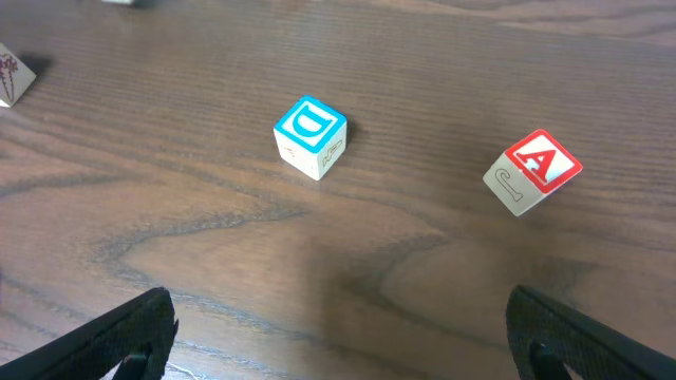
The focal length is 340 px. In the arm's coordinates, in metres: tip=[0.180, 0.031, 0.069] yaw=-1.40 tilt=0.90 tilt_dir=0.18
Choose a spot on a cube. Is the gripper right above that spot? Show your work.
Cube: pixel (19, 75)
Spot straight below the gripper: (336, 335)
Gap right in the image: about -0.212 m
Gap up in the image: about 0.156 m
Image right, in the arm's axes = (cos(yaw), sin(yaw)) = (cos(-1.40), sin(-1.40)) = (0.170, -0.985)
Image up, in the arm's axes = (-sin(yaw), cos(yaw)) = (0.985, 0.170)
Move = gap right * image right + gap up * image up = -0.212 * (0.170, -0.985) + 0.156 * (0.985, 0.170) = (0.118, 0.235) m
Goal = tip + move = (0.180, 0.031) + (0.118, 0.235) = (0.298, 0.266) m
Distance to move = sqrt(0.118^2 + 0.235^2) = 0.263 m
Lined up (within 0.02 m)? 0.263 >= 0.02, so no
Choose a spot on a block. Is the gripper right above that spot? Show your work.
Block: pixel (536, 165)
Spot straight below the gripper: (336, 335)
Gap right in the image: about 0.101 m
Gap up in the image: about 0.079 m
Image right, in the arm's axes = (cos(yaw), sin(yaw)) = (cos(-1.40), sin(-1.40)) = (0.170, -0.985)
Image up, in the arm's axes = (-sin(yaw), cos(yaw)) = (0.985, 0.170)
Move = gap right * image right + gap up * image up = 0.101 * (0.170, -0.985) + 0.079 * (0.985, 0.170) = (0.095, -0.086) m
Goal = tip + move = (0.180, 0.031) + (0.095, -0.086) = (0.275, -0.055) m
Distance to move = sqrt(0.095^2 + (-0.086)^2) = 0.128 m
Lined up (within 0.02 m)? 0.128 >= 0.02, so no
